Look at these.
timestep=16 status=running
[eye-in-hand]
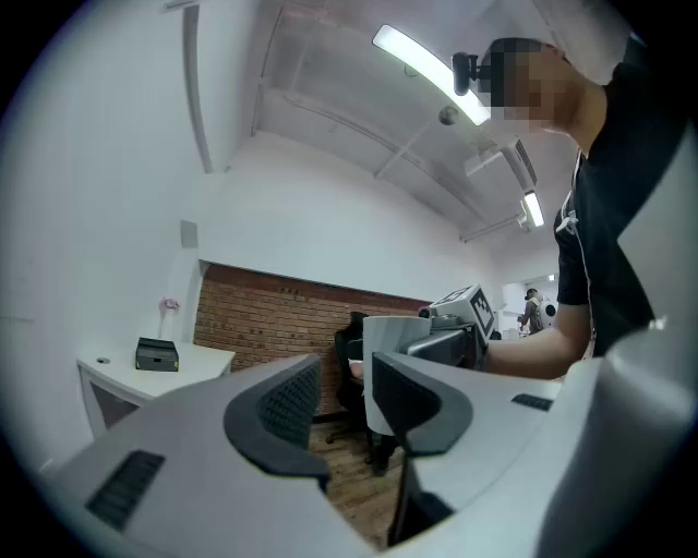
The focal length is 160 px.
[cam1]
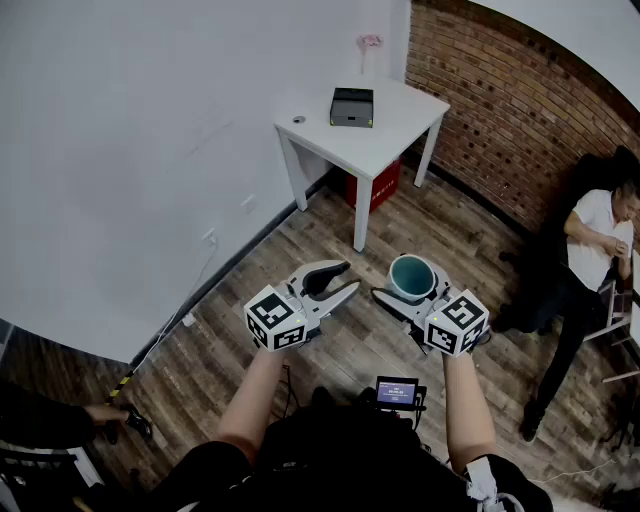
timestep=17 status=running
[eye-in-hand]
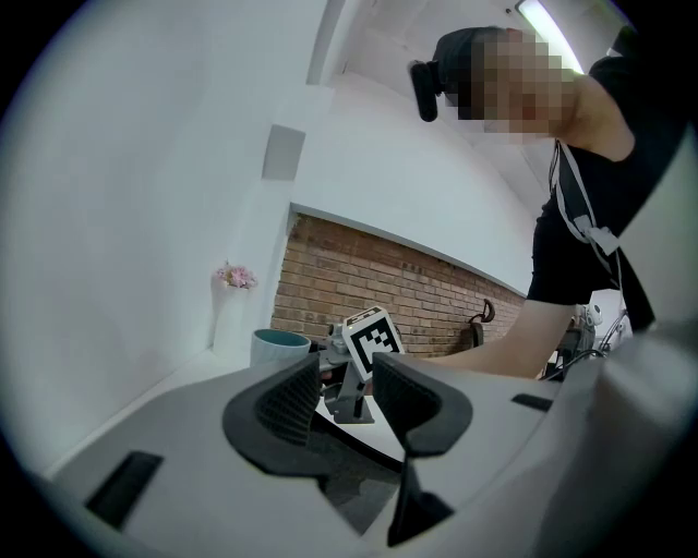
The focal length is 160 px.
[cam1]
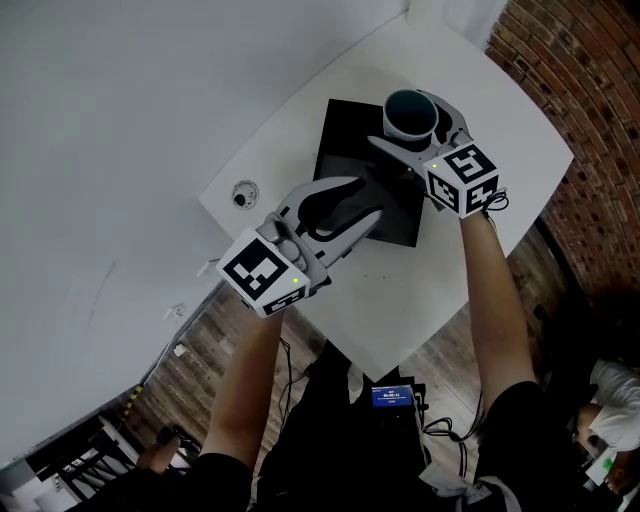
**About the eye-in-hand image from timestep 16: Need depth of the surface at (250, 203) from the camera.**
1.26 metres

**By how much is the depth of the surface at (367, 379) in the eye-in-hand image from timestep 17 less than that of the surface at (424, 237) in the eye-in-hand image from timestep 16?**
2.08 metres

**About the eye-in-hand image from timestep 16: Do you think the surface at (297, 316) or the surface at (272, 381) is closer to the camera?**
The surface at (272, 381)

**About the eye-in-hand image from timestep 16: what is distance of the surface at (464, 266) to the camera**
2.71 metres

